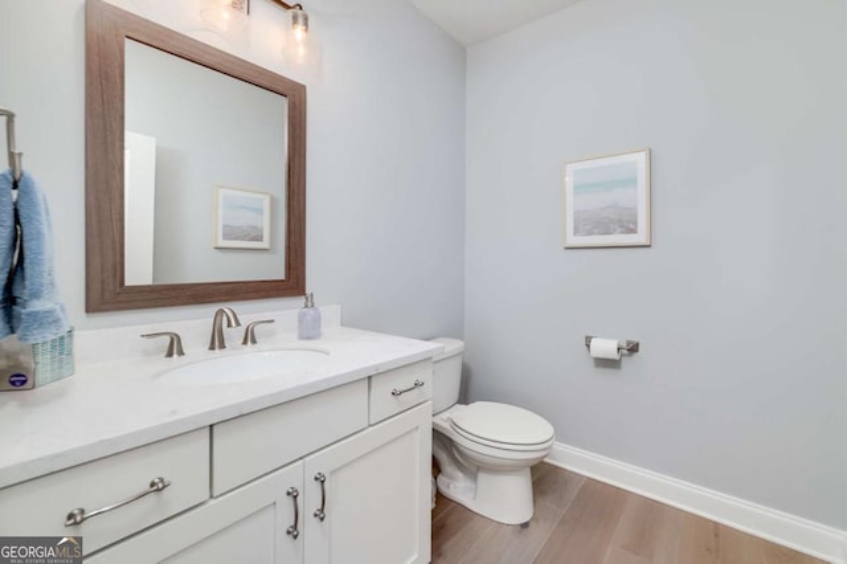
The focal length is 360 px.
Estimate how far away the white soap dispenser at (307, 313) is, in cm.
135.4
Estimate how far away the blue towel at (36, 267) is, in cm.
70.3
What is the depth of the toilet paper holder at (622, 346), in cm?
181.3
